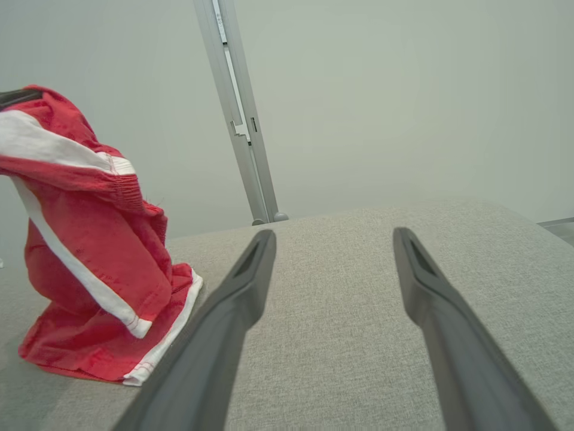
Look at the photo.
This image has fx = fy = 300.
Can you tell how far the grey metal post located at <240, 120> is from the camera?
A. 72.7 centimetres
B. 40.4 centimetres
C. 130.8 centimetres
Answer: A
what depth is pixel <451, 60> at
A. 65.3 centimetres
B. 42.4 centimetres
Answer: A
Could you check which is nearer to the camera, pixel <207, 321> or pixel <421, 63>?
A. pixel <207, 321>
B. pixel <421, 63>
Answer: A
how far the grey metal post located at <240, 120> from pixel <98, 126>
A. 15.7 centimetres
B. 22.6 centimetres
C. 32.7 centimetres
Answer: C
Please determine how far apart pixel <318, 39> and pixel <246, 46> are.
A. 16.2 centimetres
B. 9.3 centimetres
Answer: A
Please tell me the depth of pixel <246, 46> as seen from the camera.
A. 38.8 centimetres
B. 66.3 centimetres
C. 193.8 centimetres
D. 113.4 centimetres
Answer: B
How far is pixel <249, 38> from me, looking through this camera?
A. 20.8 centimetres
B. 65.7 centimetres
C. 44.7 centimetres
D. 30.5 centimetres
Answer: B
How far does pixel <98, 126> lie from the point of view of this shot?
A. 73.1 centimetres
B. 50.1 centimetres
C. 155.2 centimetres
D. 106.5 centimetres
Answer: A
